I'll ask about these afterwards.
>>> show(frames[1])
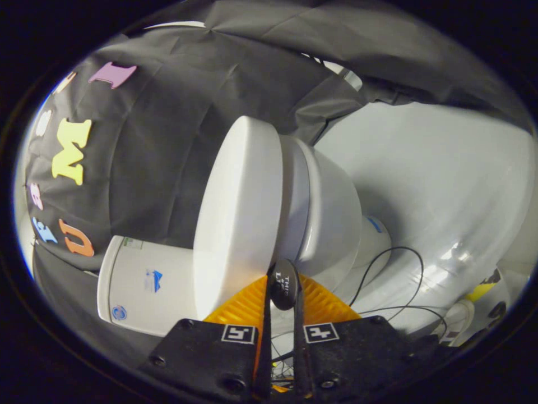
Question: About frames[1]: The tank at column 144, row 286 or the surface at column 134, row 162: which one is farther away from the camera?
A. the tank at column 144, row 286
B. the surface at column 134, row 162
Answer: B. the surface at column 134, row 162

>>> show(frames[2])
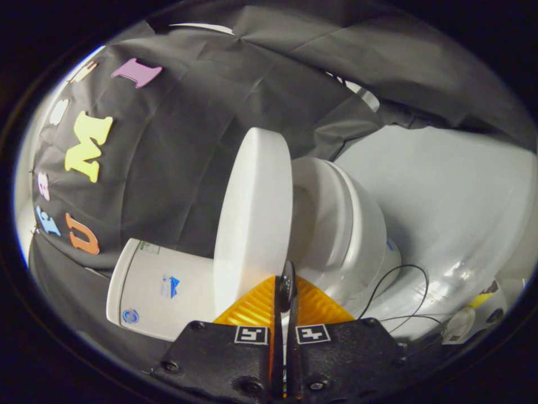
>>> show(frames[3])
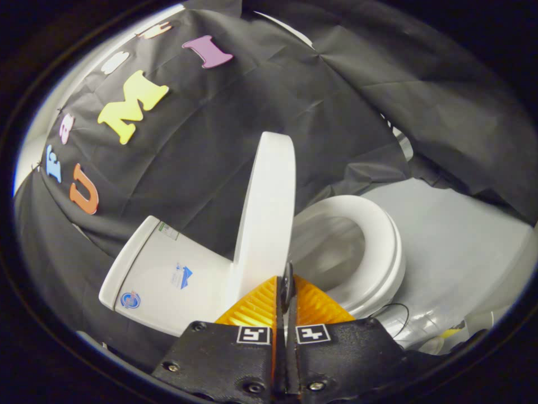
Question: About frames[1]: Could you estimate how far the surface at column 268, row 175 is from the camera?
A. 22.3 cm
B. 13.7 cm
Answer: B. 13.7 cm

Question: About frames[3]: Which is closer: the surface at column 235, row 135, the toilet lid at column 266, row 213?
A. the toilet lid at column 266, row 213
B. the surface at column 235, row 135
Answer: A. the toilet lid at column 266, row 213

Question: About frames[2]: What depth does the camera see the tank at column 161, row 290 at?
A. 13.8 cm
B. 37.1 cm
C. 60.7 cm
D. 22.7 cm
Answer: B. 37.1 cm

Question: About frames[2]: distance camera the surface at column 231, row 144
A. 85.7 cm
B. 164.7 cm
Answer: A. 85.7 cm

